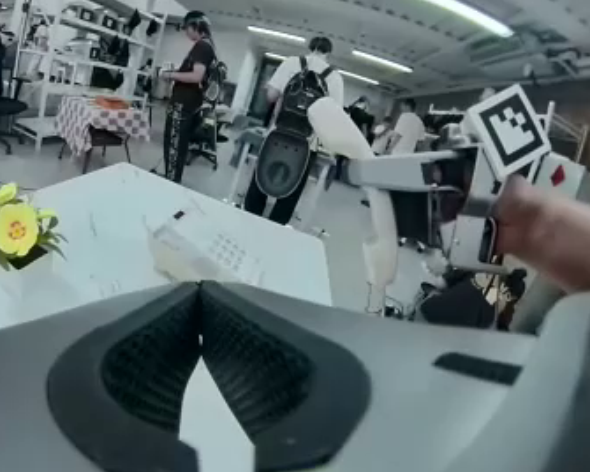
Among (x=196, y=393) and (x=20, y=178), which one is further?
(x=20, y=178)

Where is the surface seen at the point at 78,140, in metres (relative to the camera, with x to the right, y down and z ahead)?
(-1.660, -0.682, 1.505)

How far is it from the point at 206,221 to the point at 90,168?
224.0 cm

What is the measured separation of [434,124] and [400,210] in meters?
5.14

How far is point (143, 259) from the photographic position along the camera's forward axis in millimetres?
446

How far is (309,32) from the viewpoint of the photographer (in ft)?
13.88

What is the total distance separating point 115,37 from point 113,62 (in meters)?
0.36

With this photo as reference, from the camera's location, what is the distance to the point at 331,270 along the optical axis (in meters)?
2.29

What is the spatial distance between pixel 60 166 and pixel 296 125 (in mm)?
2090

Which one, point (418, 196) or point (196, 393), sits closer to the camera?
point (418, 196)

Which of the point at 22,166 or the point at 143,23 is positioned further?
the point at 143,23

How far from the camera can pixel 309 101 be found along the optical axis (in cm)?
158.7

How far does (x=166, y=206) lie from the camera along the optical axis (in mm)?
638

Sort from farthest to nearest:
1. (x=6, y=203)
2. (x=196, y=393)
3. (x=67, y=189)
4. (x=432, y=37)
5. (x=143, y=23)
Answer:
1. (x=432, y=37)
2. (x=143, y=23)
3. (x=67, y=189)
4. (x=196, y=393)
5. (x=6, y=203)

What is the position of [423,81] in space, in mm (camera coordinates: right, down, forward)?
(2773, -2829, 4849)

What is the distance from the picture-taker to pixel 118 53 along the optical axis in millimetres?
2219

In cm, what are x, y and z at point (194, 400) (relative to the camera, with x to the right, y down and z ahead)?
(-10.4, 20.6, 30.0)

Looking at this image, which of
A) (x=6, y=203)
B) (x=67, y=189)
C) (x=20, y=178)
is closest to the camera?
(x=6, y=203)

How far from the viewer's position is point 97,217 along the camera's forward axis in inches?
18.31

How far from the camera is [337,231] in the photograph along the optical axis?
304.8 centimetres

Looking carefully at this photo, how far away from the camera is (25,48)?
127.4cm

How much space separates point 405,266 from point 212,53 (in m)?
2.77

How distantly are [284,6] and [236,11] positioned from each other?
1087 mm
